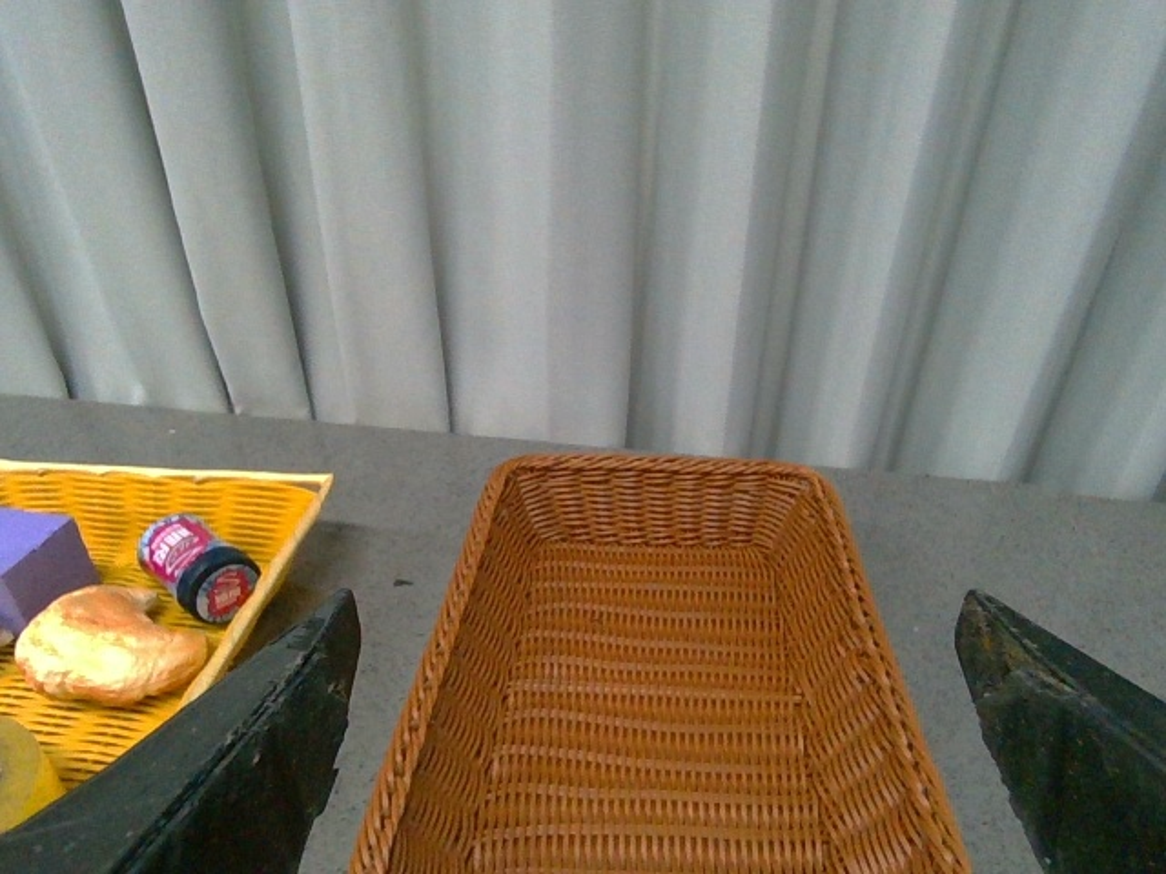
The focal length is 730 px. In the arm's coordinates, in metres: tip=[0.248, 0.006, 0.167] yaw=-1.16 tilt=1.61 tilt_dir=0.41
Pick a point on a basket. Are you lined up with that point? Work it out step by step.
Basket: pixel (436, 654)
Going straight down, the gripper lands: below the picture
Error right in the picture ~ -0.088 m
Error up in the picture ~ 0.204 m
Picture right, in the arm's axes = (cos(yaw), sin(yaw)) = (cos(-1.16), sin(-1.16)) = (0.399, -0.917)
Picture up, in the arm's axes = (-sin(yaw), cos(yaw)) = (0.917, 0.399)
Move = error right * picture right + error up * picture up = -0.088 * (0.399, -0.917) + 0.204 * (0.917, 0.399) = (0.152, 0.162) m
Goal = tip + move = (0.248, 0.006) + (0.152, 0.162) = (0.400, 0.168) m
Distance to move = sqrt(0.152**2 + 0.162**2) = 0.222 m
Lined up (within 0.02 m)? 0.222 >= 0.02, so no
